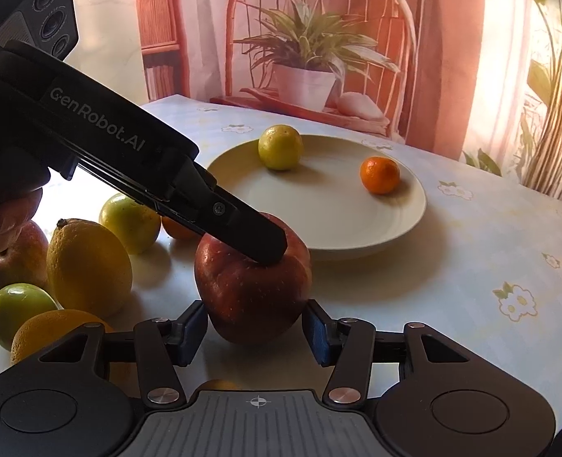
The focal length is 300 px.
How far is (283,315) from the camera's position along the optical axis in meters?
0.119

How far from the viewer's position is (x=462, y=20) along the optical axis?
346 millimetres

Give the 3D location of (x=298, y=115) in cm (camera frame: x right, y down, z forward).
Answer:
(3.8, -23.4, 60.8)

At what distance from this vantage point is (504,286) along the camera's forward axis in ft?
0.644

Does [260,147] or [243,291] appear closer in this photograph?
[243,291]

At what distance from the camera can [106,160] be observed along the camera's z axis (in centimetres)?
7.7

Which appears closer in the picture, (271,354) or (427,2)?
(271,354)

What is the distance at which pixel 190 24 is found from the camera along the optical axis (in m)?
0.601

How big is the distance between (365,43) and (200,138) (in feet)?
1.099

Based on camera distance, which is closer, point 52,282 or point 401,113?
point 52,282

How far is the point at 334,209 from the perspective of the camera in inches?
10.48

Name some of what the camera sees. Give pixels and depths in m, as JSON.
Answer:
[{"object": "reddish apple", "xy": [17, 258], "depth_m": 0.145}, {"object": "lemon", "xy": [90, 267], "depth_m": 0.147}]

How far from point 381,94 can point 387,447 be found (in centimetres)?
56.0

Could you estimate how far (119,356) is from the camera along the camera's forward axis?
3.11 inches

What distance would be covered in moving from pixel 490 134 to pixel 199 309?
0.552 m

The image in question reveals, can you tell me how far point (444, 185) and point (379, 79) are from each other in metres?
0.269

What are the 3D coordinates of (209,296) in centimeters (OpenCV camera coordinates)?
(-2.8, 2.7, 11.7)

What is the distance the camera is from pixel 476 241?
24.1 centimetres
